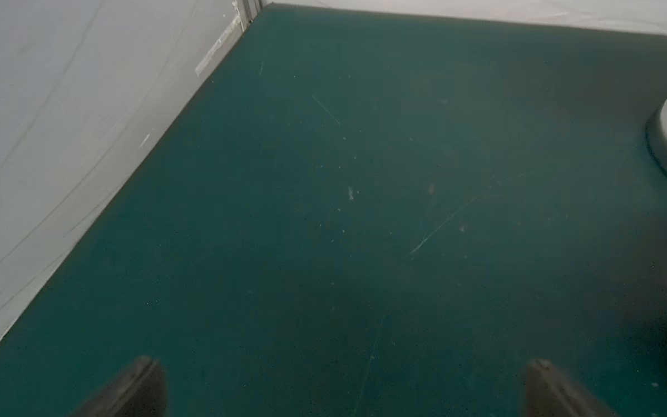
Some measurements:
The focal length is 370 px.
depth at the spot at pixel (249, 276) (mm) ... 261
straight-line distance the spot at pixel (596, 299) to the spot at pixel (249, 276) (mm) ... 218
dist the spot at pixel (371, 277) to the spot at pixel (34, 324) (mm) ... 224
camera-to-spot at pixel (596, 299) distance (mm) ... 226
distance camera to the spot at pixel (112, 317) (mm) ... 255
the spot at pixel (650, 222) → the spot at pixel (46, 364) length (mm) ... 400
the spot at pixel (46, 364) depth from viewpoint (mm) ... 243
